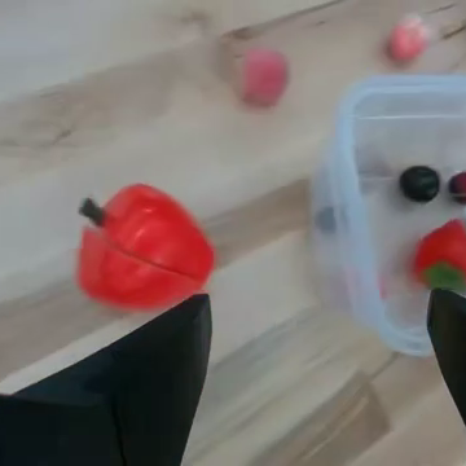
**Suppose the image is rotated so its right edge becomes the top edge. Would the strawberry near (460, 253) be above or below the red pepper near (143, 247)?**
Above.

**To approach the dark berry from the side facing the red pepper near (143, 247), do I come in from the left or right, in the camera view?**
Left.

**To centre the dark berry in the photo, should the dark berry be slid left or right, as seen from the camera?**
Left.

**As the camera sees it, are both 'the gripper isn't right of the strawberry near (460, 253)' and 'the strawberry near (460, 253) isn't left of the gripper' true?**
Yes.

